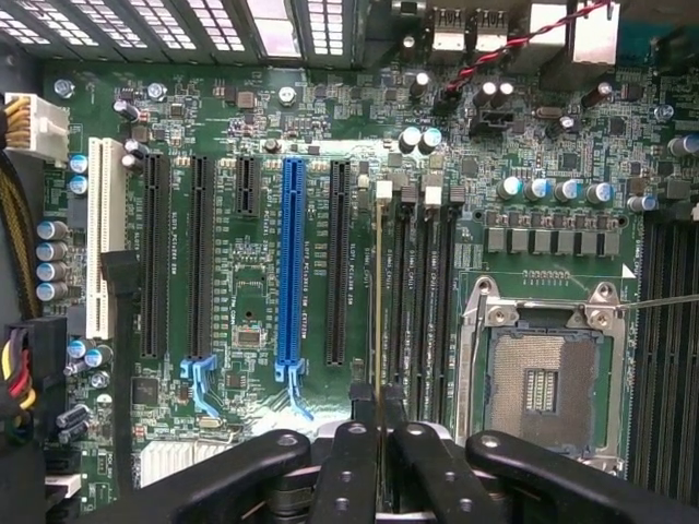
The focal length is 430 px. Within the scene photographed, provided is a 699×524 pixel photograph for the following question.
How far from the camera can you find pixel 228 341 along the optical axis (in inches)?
7.77

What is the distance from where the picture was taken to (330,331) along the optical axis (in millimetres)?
192

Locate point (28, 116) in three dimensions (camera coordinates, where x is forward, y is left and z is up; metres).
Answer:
(0.169, 0.127, 0.060)

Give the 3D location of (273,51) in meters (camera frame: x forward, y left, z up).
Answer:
(0.181, 0.032, 0.091)

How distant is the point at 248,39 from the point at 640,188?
18.2 centimetres

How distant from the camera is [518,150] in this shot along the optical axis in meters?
0.194

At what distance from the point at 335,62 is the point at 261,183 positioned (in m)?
0.063

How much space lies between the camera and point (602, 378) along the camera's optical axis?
0.198 m

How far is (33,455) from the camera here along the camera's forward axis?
0.171m

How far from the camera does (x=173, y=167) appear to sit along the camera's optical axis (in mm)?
194

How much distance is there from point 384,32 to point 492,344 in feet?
0.478

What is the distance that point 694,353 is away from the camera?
19.4cm

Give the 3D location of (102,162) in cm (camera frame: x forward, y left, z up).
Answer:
(18.3, 10.6, 4.5)

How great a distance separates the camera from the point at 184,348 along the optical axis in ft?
0.648

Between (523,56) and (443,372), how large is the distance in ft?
0.460

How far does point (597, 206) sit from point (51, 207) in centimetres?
25.0

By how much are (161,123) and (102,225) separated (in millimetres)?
53

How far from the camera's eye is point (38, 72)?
0.627 feet
